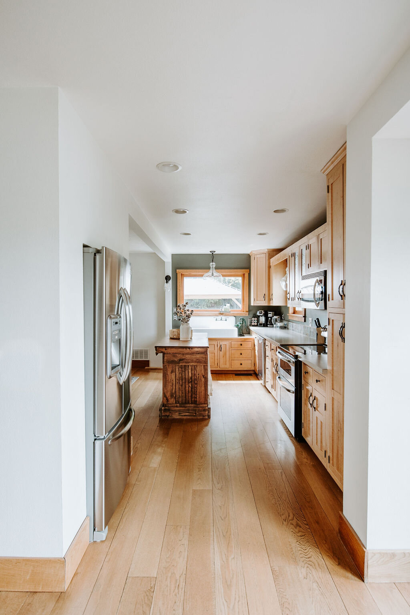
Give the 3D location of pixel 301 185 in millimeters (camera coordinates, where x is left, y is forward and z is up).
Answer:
(-842, 3066, 1066)

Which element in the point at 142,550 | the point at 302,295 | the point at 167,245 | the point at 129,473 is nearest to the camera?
the point at 142,550

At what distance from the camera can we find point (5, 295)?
1733 mm

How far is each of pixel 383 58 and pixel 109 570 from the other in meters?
2.79

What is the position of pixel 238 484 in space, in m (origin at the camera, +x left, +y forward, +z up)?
(-0.26, 2.78, -1.40)

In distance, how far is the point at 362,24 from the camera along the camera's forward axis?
1301 mm

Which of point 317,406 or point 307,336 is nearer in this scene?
point 317,406

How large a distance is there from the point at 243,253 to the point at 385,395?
19.1 ft

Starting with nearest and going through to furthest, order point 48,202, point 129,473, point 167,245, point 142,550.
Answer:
1. point 48,202
2. point 142,550
3. point 129,473
4. point 167,245

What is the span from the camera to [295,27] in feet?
4.33

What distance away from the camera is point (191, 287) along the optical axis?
756cm

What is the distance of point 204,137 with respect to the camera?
221 cm

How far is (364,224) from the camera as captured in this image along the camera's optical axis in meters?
1.86

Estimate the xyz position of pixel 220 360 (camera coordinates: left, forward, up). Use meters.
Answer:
(-0.30, 6.91, -1.04)

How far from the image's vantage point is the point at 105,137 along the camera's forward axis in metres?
2.19

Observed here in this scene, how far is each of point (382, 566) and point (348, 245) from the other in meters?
1.72

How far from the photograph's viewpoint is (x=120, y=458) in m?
2.42

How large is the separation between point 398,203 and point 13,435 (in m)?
2.26

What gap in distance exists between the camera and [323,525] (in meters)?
2.24

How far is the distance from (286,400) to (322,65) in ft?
10.7

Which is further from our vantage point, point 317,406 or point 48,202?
point 317,406

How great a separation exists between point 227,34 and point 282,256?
4.57m
